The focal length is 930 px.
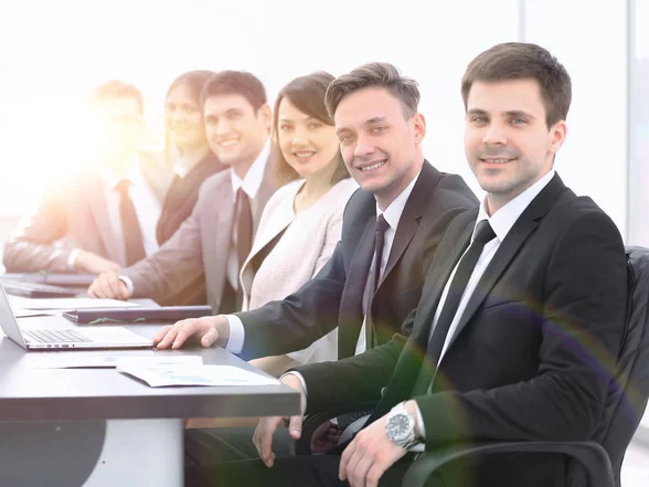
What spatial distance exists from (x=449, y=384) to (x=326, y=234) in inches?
61.1

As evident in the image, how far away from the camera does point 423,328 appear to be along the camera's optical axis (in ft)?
6.73

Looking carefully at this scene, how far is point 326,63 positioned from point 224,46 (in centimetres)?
68

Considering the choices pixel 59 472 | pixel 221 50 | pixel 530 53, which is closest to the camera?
pixel 59 472

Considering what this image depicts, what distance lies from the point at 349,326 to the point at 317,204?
104 centimetres

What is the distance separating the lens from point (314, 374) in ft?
6.79

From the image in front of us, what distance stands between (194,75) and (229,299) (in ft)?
4.84

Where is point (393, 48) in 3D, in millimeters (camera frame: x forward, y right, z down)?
(5923, 439, -1244)

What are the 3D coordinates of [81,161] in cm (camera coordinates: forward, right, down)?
(584, -153, -51)

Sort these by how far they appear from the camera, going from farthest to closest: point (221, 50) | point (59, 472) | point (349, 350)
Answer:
point (221, 50) > point (349, 350) > point (59, 472)

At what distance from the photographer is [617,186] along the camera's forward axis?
496 centimetres

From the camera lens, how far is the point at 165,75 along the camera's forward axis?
606cm

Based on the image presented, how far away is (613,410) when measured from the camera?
174cm

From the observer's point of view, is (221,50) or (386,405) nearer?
(386,405)

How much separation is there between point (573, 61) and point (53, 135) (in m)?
3.33

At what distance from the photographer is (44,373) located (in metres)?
1.71

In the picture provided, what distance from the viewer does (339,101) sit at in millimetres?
2824

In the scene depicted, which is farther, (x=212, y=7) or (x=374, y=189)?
(x=212, y=7)

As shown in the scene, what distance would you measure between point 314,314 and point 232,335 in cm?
35

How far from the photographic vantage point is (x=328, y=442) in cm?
222

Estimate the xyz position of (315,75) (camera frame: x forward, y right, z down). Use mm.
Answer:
(3824, -39, -690)

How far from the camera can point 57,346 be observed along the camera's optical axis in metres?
2.08

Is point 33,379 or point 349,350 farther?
point 349,350
